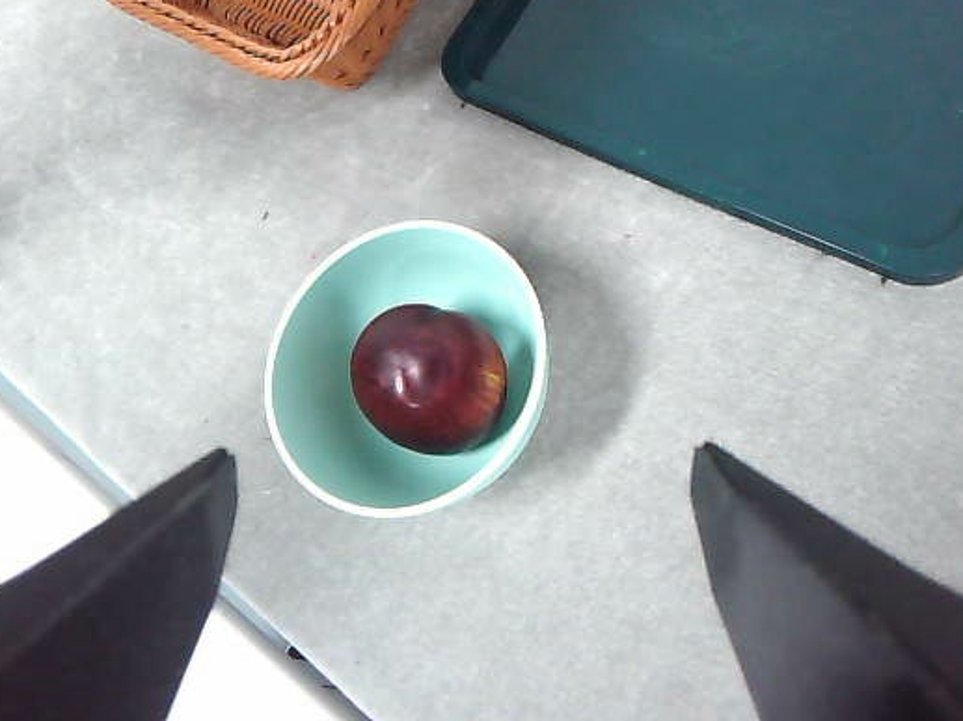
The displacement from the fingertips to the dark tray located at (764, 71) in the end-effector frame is 0.135 meters to the right, 0.019 meters up and 0.282 meters forward.
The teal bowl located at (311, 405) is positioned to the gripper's left.
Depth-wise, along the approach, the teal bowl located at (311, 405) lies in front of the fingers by 0.210 meters.
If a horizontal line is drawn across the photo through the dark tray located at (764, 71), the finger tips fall below it.
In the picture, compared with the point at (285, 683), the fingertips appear higher.
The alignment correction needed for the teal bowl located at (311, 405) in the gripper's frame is 0.065 meters to the left and 0.111 meters down.
